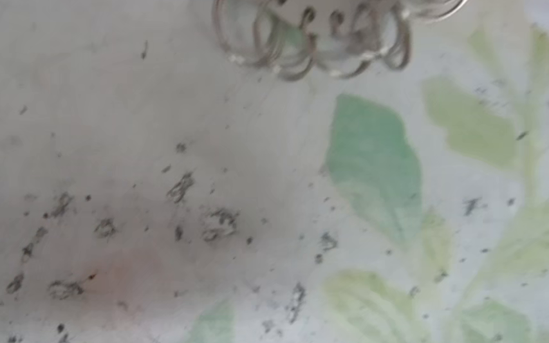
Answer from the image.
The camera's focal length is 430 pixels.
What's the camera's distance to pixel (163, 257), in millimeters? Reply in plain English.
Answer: Looking through the camera, pixel (163, 257) is about 127 millimeters away.
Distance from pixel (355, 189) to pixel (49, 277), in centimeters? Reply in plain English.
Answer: As the crow flies, pixel (49, 277) to pixel (355, 189) is 9.8 centimeters.
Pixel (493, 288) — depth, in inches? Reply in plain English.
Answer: Looking through the camera, pixel (493, 288) is about 6.8 inches away.
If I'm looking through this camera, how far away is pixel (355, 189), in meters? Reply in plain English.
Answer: The estimated depth of pixel (355, 189) from the camera is 0.147 meters.
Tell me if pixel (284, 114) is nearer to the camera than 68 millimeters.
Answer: nope
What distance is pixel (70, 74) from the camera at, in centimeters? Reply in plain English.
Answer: The depth of pixel (70, 74) is 11.3 centimeters.
